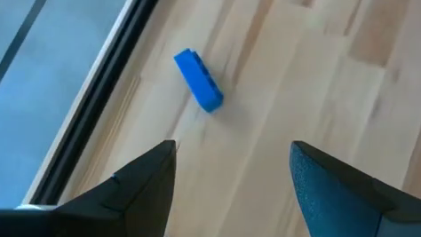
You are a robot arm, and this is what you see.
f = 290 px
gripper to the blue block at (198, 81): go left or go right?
left
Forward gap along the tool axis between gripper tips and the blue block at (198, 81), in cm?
18.7
